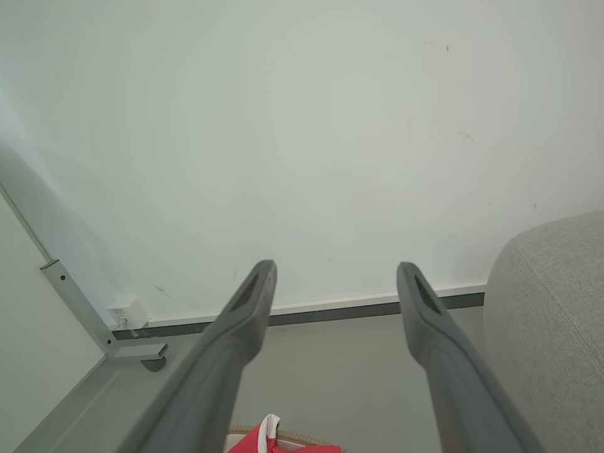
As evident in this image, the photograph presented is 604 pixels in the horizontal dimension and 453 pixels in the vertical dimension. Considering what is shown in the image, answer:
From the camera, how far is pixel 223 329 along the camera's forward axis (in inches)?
3.20

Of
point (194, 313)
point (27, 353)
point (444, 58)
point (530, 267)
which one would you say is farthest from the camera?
point (194, 313)

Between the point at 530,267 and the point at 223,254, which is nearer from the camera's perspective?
the point at 530,267

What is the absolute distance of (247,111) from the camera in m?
0.684

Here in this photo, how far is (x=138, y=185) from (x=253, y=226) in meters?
0.307

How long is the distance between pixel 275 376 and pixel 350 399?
211 mm

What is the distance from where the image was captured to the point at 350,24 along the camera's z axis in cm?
56.7

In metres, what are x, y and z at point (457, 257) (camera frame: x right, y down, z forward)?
(0.369, 0.073, 0.694)

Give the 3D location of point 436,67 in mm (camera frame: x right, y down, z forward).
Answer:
(245, -293, 555)

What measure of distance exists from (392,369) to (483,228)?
1.240ft

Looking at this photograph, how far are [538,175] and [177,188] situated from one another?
81.9 cm

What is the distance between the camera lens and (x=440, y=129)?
1.952 ft

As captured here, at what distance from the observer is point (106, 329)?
35.62 inches

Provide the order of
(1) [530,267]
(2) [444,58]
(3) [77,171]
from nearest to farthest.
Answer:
(1) [530,267] → (2) [444,58] → (3) [77,171]

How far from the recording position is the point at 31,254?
0.800 metres

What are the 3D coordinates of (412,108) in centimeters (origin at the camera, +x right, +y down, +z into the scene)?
(21.4, -23.0, 59.4)

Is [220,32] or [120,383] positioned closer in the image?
[220,32]

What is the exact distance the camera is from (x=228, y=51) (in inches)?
25.37

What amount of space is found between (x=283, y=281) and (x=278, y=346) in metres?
0.180

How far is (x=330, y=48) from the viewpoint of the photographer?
1.946 feet

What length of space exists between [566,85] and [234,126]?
0.652m

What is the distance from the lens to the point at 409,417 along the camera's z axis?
0.536 meters
